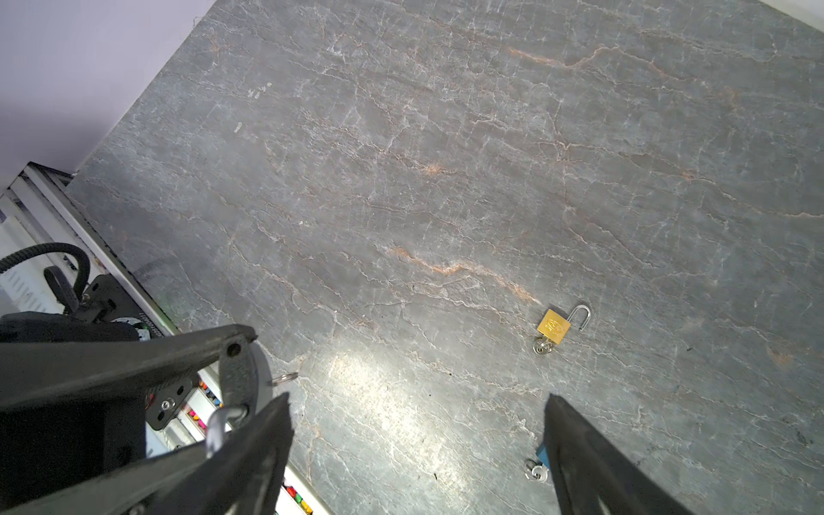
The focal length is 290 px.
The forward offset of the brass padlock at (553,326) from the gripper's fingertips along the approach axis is 16.5 centimeters.
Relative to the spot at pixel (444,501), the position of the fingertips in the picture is higher.
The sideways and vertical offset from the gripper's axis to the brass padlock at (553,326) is 14.2 centimeters right and 11.1 centimeters down.
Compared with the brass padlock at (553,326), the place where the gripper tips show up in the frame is lower.
